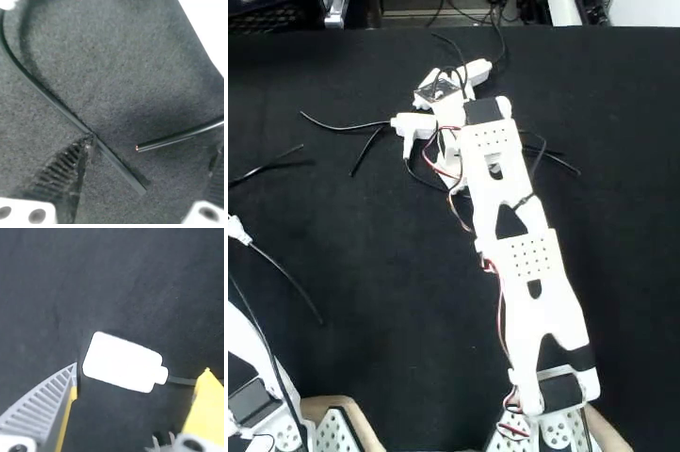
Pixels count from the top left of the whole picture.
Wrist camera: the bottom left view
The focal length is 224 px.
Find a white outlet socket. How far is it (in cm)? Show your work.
Pixel: (123, 363)
Opposite edges: (87, 351), (166, 378)
Apparent size = √((166 - 87)² + (378 - 351)²) = 83 px
Actual size ≈ 6.1 cm
Distance = focal length · actual size / apparent size = 224 · 6.1 / 83 = 16.5 cm
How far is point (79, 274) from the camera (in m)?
0.159
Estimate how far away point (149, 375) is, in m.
0.164
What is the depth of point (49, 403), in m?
0.096
